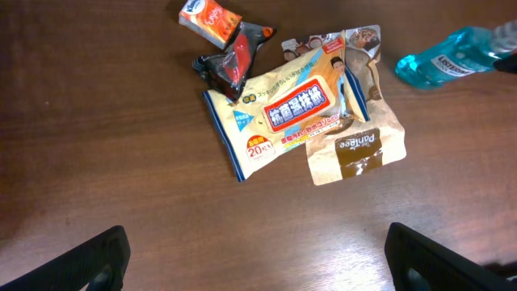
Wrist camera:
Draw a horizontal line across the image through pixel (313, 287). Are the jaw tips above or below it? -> The jaw tips appear above pixel (313, 287) in the image.
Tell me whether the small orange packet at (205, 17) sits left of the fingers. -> yes
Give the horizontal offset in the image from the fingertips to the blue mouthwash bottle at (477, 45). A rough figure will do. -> The off-center distance of the blue mouthwash bottle at (477, 45) from the gripper centerline is 275 mm right.
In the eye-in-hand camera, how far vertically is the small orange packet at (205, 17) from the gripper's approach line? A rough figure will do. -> The tool-frame vertical offset from the gripper line to the small orange packet at (205, 17) comes out to 73 mm up.
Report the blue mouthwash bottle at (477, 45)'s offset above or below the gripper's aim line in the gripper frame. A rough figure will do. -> The up/down offset of the blue mouthwash bottle at (477, 45) from the tool axis, in the gripper's own frame, is 42 mm up.
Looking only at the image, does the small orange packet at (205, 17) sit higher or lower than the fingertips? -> The small orange packet at (205, 17) is higher in the image.
